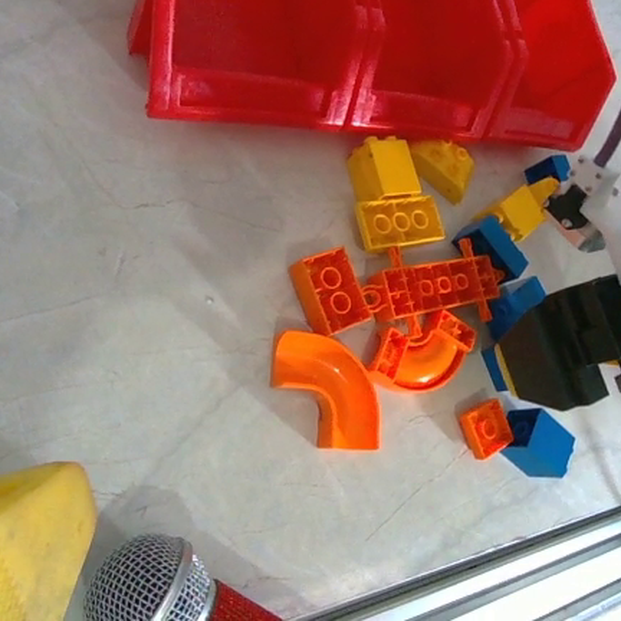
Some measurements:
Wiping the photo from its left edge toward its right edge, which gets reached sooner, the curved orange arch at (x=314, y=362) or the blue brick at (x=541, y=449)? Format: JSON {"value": "the curved orange arch"}
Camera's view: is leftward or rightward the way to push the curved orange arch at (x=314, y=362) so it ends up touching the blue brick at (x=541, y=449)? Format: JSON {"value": "rightward"}
